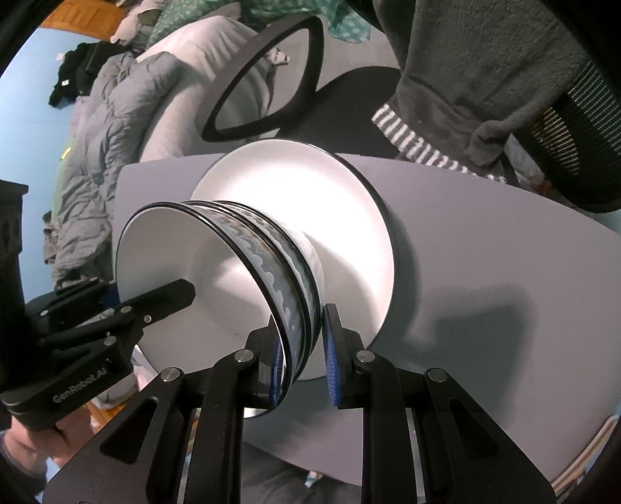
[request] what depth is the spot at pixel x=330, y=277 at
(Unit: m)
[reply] 0.145 meters
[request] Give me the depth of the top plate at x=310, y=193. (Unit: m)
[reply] 0.147 meters
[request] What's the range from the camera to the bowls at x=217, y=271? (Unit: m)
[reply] 0.150 meters
